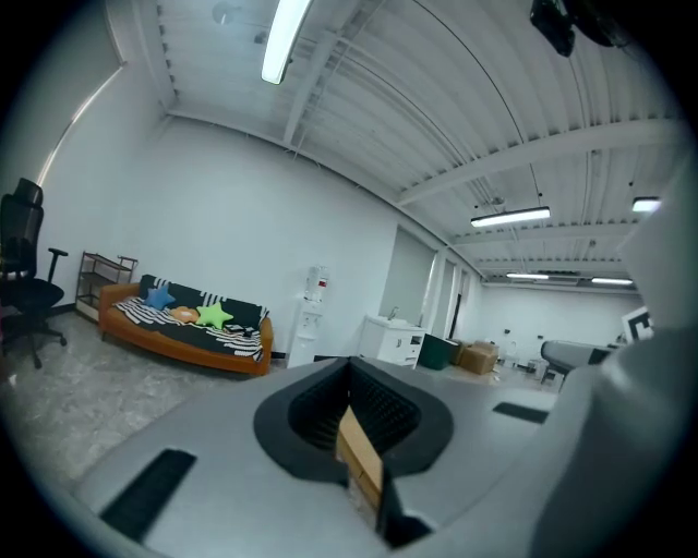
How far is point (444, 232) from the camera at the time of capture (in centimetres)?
319.7

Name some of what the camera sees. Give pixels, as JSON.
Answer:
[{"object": "tan strip", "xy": [361, 459]}]

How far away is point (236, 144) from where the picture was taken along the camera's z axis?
1.45 metres

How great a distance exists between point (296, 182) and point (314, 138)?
2.045ft

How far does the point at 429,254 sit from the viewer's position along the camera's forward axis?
3.51 m

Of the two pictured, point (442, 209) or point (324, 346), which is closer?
point (324, 346)

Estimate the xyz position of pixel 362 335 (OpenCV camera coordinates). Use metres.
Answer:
(0.248, 0.831, 2.488)

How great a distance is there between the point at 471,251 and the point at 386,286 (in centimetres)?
294.5

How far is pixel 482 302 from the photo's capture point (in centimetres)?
495.1

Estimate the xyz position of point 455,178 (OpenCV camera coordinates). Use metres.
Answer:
(1.312, -1.259, 1.579)

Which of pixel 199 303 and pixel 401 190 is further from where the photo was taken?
pixel 401 190

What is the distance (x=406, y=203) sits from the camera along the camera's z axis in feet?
7.82

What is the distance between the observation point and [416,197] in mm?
2175

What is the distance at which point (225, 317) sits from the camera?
144.8 centimetres

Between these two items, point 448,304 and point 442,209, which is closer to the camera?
point 442,209

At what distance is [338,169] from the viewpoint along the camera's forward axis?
6.477 feet

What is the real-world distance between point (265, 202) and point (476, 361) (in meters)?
4.86

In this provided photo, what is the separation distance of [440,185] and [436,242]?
184.8 centimetres
